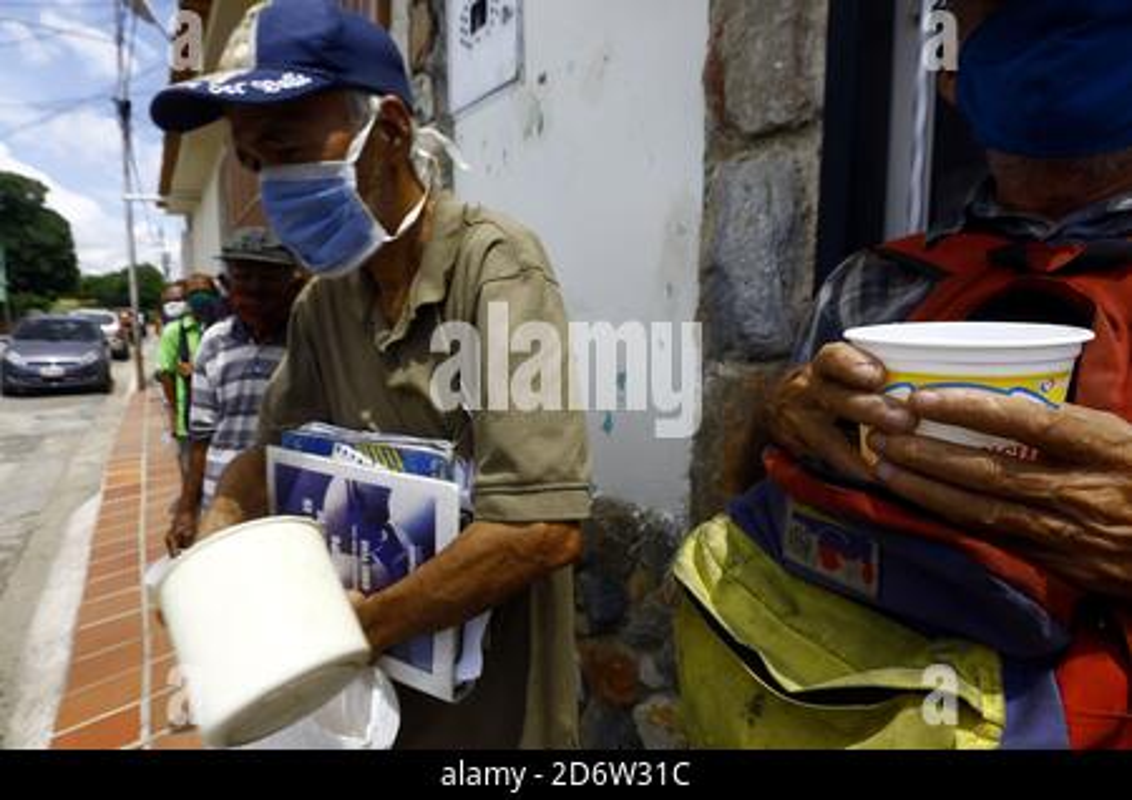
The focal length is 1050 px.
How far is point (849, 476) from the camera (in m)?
0.668
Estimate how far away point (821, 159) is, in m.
1.031
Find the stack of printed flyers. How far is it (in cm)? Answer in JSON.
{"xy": [386, 529], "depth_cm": 87.1}
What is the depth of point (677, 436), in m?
1.248
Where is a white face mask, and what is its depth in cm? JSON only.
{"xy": [328, 210], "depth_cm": 96.1}
